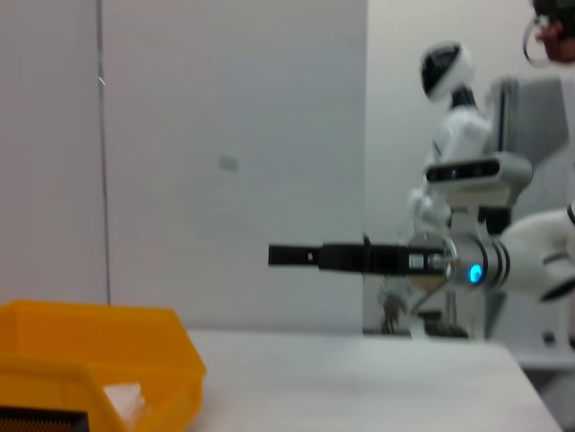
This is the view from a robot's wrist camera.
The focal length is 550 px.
Can you tell how far the spot at pixel (150, 147) is from the camera in meters? Answer in JSON. Answer: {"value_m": 0.844}
Which lies at a shorter distance from the camera: the spot at pixel (367, 150) or the spot at pixel (409, 211)? Answer in JSON. Answer: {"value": "spot at pixel (409, 211)"}
how far away is the spot at pixel (215, 202) from the camera in this shot
(Unit: meters) Answer in JSON. Answer: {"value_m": 0.840}
From the camera's viewpoint, is the spot at pixel (378, 175) closer in than the spot at pixel (21, 182)? Answer in JSON. Answer: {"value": false}
Estimate depth: the spot at pixel (246, 373). (Unit: meters) Answer in JSON. Answer: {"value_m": 0.679}
Between the spot at pixel (409, 211) and the spot at pixel (215, 202), what's the distance in meters? Answer in JSON. Answer: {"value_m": 1.390}
For the log: distance between the spot at pixel (246, 373) and the spot at pixel (150, 147) in meters? Answer in JSON. Answer: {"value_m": 0.379}
